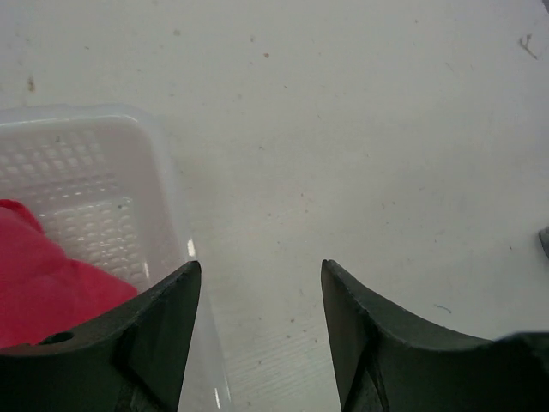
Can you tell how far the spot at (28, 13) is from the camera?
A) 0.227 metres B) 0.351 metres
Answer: B) 0.351 metres
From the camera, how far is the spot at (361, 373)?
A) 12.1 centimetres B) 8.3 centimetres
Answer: B) 8.3 centimetres
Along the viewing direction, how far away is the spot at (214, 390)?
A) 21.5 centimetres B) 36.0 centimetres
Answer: A) 21.5 centimetres
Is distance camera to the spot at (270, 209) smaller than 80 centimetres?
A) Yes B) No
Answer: A) Yes
